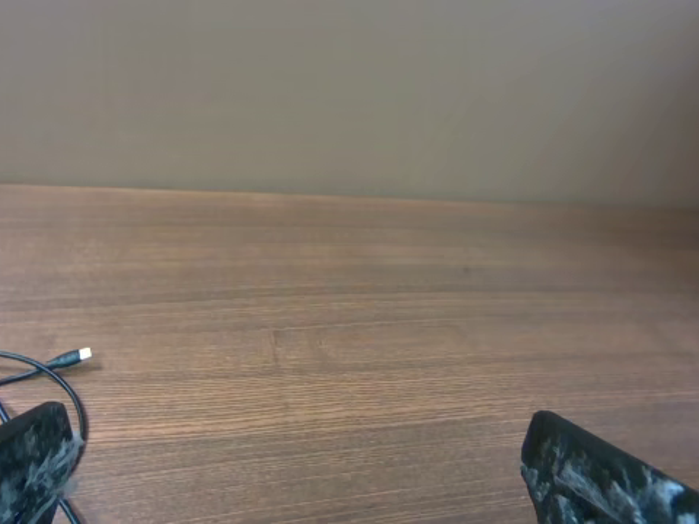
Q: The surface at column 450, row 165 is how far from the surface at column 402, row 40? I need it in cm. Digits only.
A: 18.5
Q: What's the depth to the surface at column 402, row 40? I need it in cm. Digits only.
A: 56.8
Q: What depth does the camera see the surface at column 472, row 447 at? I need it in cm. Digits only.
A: 31.8
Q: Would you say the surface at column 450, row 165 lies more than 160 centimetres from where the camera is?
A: No
